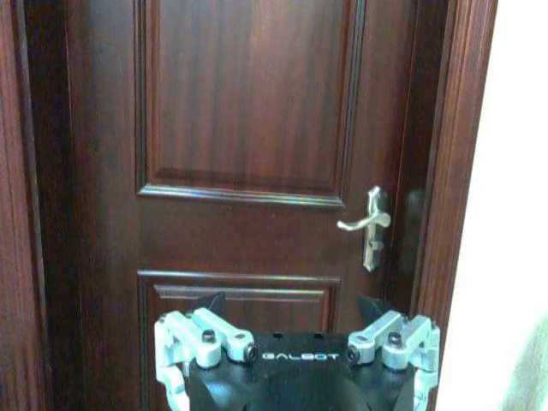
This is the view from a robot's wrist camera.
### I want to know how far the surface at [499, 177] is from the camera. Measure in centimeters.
53.2 centimeters.

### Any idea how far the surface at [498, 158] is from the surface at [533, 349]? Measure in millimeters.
333 millimeters.

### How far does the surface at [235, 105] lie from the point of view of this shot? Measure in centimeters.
55.1 centimeters.

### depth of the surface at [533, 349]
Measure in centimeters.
59.4 centimeters.

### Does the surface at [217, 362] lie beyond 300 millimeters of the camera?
No.

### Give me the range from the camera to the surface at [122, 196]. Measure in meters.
0.550 meters.

